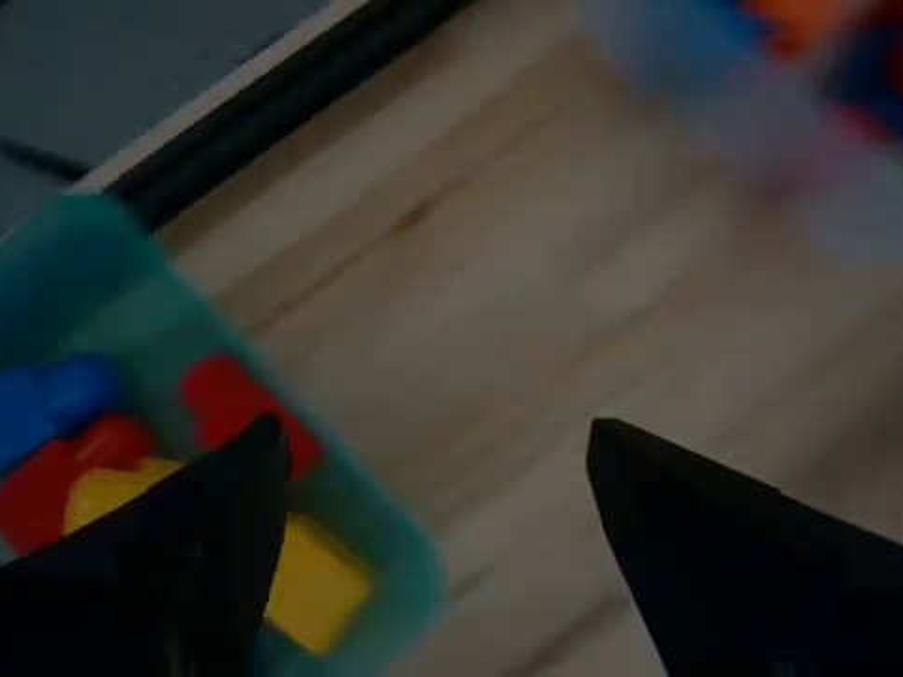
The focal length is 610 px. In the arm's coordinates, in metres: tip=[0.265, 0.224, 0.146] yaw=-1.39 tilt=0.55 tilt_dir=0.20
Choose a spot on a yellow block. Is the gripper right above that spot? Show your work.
Yellow block: at (320, 583)
Going straight down, the gripper lands at: (424, 459)
Offset right in the picture ≈ -0.037 m
Offset up in the picture ≈ -0.043 m
Picture right, in the arm's axes = (cos(yaw), sin(yaw)) = (cos(-1.39), sin(-1.39)) = (0.180, -0.984)
Picture up, in the arm's axes = (-sin(yaw), cos(yaw)) = (0.984, 0.180)
Move = offset right × picture right + offset up × picture up = -0.037 × (0.180, -0.984) + (-0.043) × (0.984, 0.180) = (-0.049, 0.029) m
New position = tip + move = (0.265, 0.224) + (-0.049, 0.029) = (0.216, 0.253) m
Distance to move = √((-0.049)² + 0.029²) = 0.057 m
Lined up (within 0.02 m)? 0.057 ≥ 0.02, so no
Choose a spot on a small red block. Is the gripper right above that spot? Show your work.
Small red block: at (224, 395)
Going straight down, the gripper lands at: (424, 459)
Offset right in the picture ≈ -0.076 m
Offset up in the picture ≈ 0.024 m
Picture right, in the arm's axes = (cos(yaw), sin(yaw)) = (cos(-1.39), sin(-1.39)) = (0.180, -0.984)
Picture up, in the arm's axes = (-sin(yaw), cos(yaw)) = (0.984, 0.180)
Move = offset right × picture right + offset up × picture up = -0.076 × (0.180, -0.984) + 0.024 × (0.984, 0.180) = (0.010, 0.079) m
New position = tip + move = (0.265, 0.224) + (0.010, 0.079) = (0.275, 0.303) m
Distance to move = √(0.010² + 0.079²) = 0.080 m
Lined up (within 0.02 m)? 0.080 ≥ 0.02, so no
